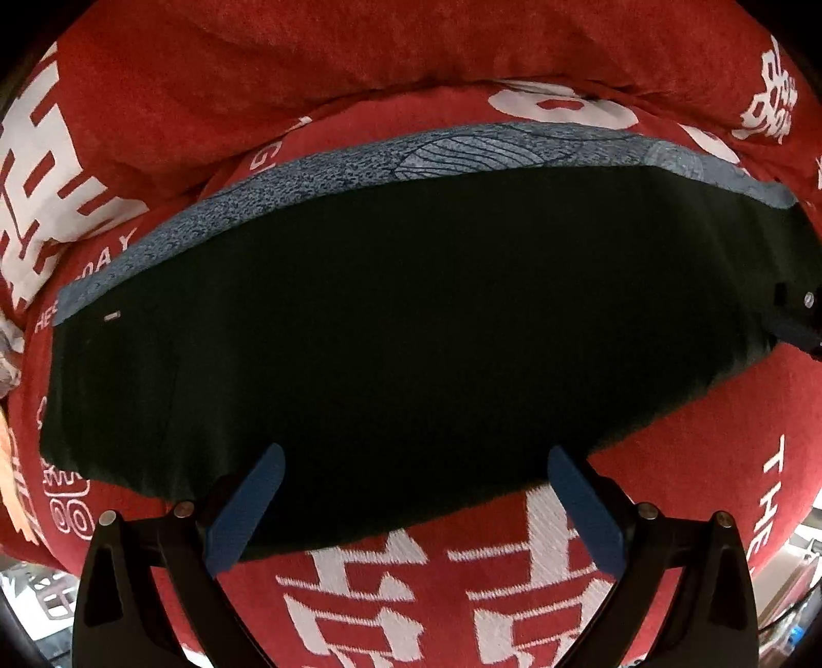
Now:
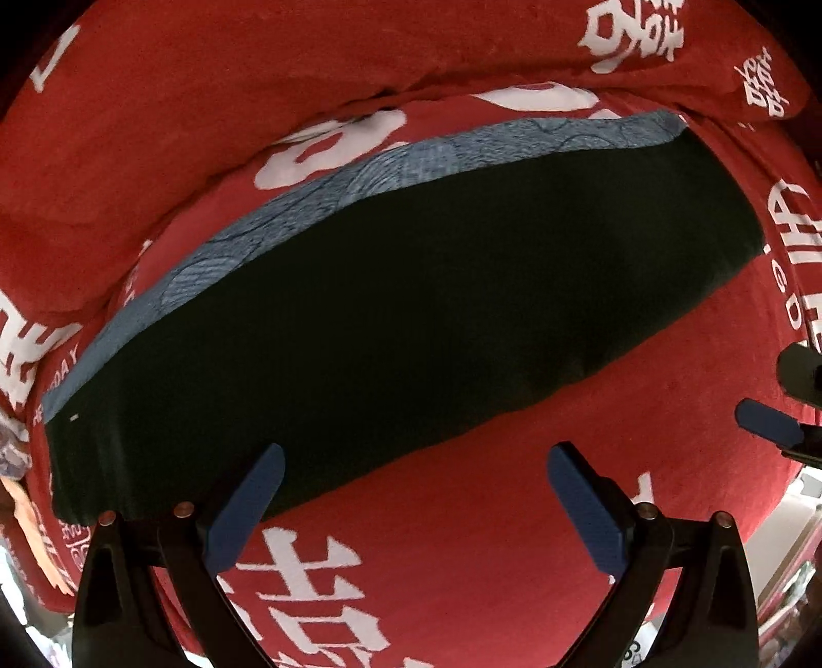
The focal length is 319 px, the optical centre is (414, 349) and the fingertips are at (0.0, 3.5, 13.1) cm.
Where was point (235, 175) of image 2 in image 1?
[453, 90]
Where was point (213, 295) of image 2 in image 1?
[479, 182]
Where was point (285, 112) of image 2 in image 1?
[546, 58]
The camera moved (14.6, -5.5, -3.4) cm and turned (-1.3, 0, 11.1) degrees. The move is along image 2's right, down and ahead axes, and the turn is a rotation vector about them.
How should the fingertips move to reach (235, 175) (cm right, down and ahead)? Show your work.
In image 1: (453, 90)
Lens distortion: too large to triangulate
Estimated depth ≈ 20.9 cm
Right of the camera ≈ -15.2 cm
Down from the camera ≈ -14.8 cm
Offset = (right, down, depth) − fingertips = (-15.2, -14.8, 20.9) − (0.0, 3.5, 13.1) = (-15.2, -18.3, 7.8) cm
Between the fingers? no
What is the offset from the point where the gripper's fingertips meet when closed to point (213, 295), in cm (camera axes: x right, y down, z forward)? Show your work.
In image 1: (479, 182)
Lens distortion: too large to triangulate
Estimated depth ≈ 16.6 cm
Right of the camera ≈ -12.4 cm
Down from the camera ≈ -3.3 cm
Offset = (right, down, depth) − fingertips = (-12.4, -3.3, 16.6) − (0.0, 3.5, 13.1) = (-12.4, -6.8, 3.5) cm
Between the fingers? no
